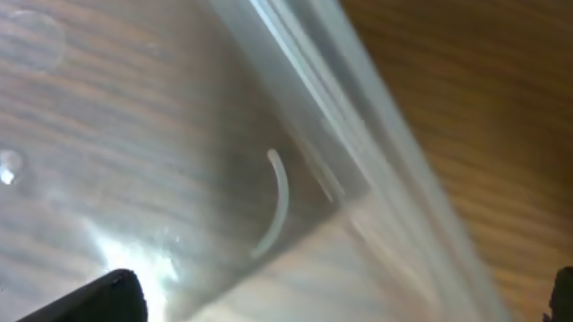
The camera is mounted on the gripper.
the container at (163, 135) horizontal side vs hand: Left.
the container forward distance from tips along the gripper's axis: 7 centimeters.
